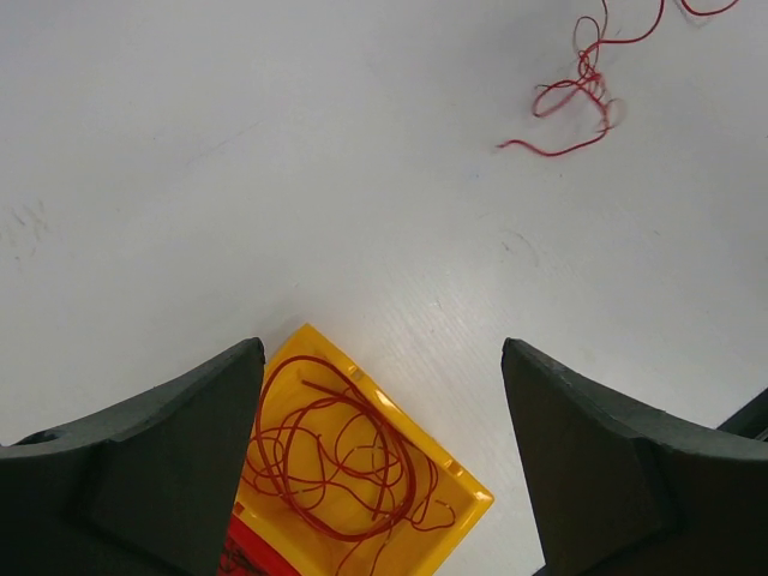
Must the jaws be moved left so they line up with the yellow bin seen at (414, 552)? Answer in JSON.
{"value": false}

